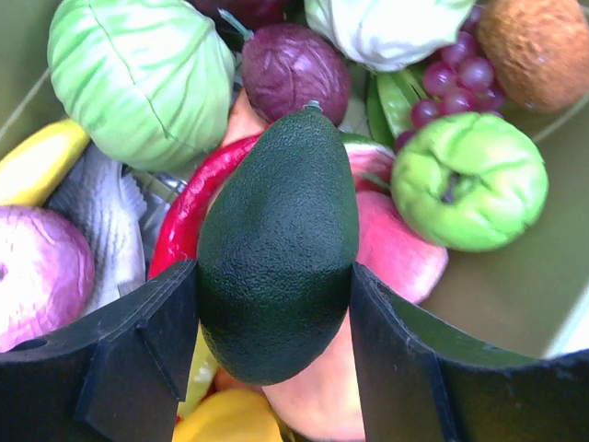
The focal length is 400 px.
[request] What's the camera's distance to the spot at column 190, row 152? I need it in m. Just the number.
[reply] 0.214
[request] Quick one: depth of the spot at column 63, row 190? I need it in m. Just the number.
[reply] 0.242
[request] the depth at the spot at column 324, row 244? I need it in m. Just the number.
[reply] 0.125
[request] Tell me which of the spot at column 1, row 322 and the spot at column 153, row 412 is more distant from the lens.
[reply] spot at column 1, row 322
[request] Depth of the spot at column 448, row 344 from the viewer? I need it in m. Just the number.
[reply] 0.074
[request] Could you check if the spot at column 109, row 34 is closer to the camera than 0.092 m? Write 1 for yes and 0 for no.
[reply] 0
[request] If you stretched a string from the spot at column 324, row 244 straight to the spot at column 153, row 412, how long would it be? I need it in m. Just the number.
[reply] 0.066
